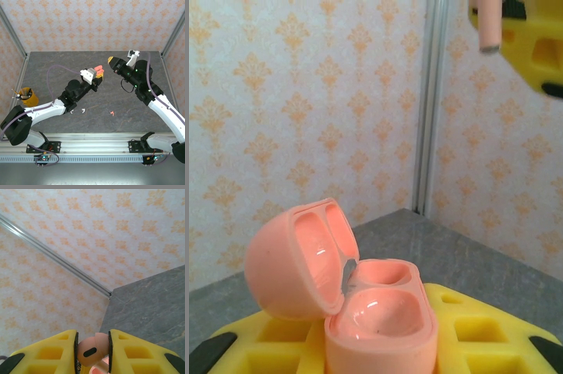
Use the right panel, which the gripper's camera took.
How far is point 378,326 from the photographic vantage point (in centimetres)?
6.4

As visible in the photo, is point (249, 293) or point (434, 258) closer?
point (249, 293)

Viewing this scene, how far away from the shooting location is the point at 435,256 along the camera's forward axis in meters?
0.629

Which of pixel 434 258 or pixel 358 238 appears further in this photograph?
pixel 358 238

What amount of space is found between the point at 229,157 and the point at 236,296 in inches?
8.96

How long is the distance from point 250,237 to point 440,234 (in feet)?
1.339

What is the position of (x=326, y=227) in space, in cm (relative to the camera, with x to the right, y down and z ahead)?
(-1.3, 1.1, 8.1)

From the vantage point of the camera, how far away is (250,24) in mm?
459

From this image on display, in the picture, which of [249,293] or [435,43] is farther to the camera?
[435,43]

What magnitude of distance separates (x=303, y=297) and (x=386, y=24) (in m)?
0.669

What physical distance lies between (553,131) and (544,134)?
0.019m

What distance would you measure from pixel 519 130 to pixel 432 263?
32.3cm

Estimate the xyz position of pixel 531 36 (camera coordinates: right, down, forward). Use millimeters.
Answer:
(48, -46, 92)

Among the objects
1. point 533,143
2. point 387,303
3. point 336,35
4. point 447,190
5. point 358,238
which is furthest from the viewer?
point 447,190

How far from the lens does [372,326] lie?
64mm

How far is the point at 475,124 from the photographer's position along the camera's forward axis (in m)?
0.690

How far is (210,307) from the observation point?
47.8cm

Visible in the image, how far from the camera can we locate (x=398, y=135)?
0.746 metres

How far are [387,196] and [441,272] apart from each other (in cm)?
26.3

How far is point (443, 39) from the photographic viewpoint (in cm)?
69.4

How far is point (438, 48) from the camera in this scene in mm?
694

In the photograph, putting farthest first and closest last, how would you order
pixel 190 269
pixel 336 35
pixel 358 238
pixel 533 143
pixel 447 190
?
pixel 447 190
pixel 358 238
pixel 533 143
pixel 336 35
pixel 190 269

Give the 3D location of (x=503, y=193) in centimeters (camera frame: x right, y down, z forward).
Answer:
(28.5, 1.5, 67.7)
